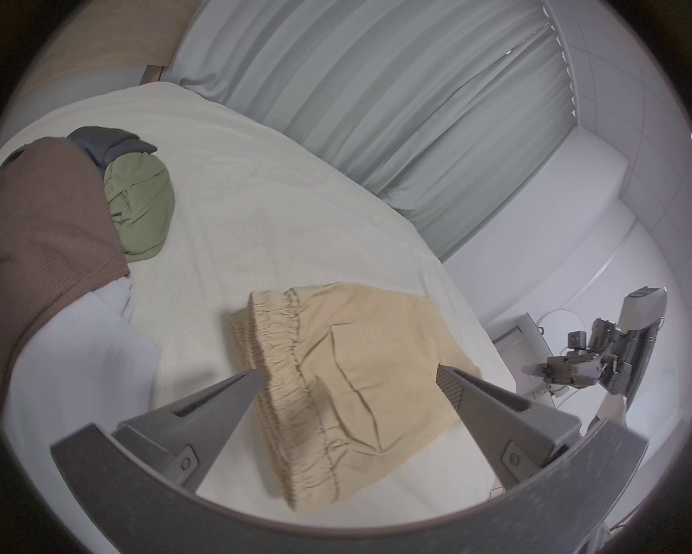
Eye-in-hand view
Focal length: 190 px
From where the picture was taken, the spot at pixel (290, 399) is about 10.4 centimetres away.
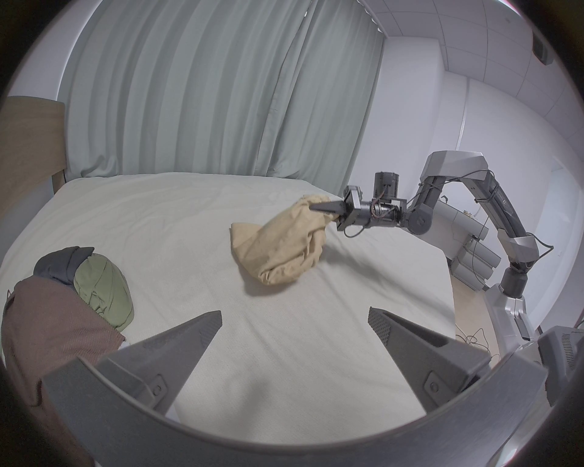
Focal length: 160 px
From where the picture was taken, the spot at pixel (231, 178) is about 99.7 centimetres away.
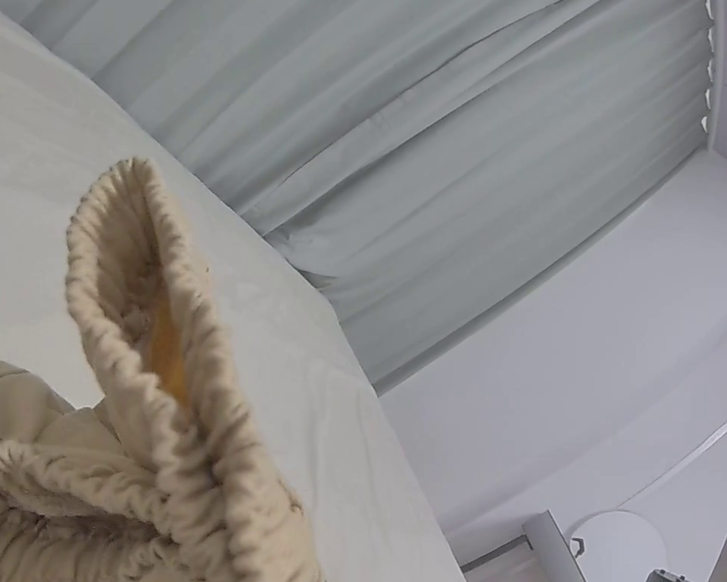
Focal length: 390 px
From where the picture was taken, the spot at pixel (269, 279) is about 102.4 centimetres away.
